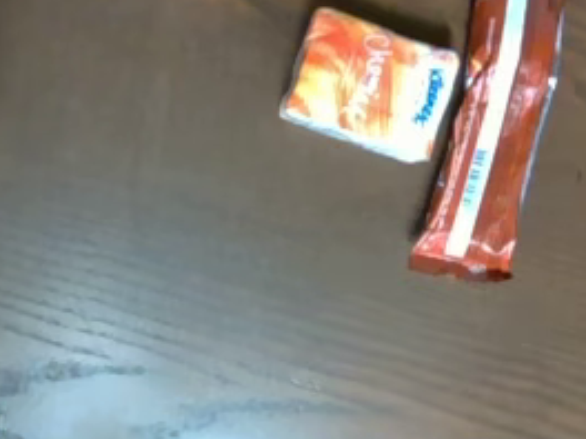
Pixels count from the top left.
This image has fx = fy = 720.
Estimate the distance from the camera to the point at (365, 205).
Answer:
About 14.4 inches.
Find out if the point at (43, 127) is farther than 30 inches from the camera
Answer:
No.
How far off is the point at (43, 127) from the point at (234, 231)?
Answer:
Somewhere around 4.1 inches.
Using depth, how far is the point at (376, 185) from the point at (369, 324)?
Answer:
Roughly 2.8 inches in a straight line.
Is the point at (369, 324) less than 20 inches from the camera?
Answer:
Yes.
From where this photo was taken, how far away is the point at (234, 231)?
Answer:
Around 14.2 inches.
